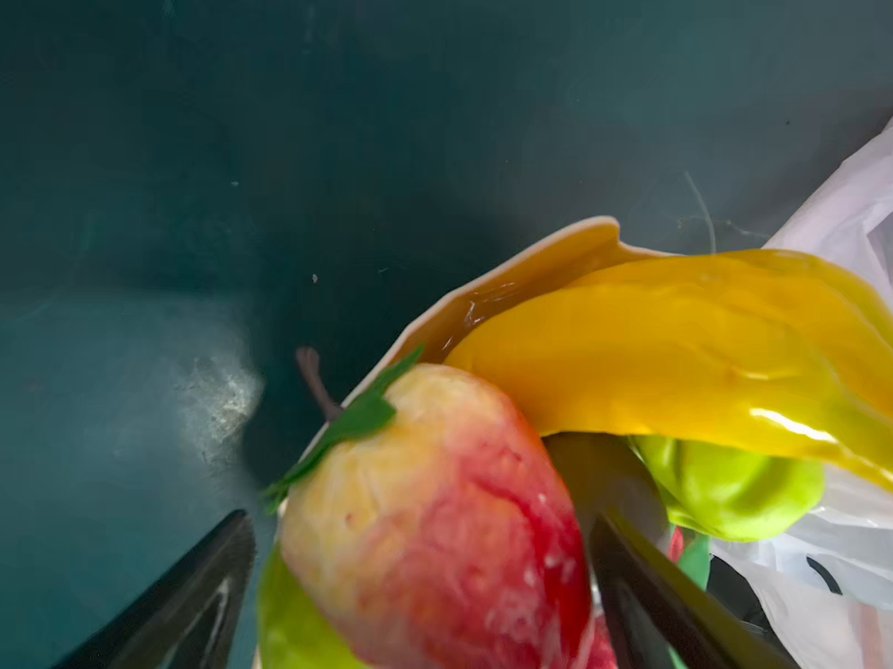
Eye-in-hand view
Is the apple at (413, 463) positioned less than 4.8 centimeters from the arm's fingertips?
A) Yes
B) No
A
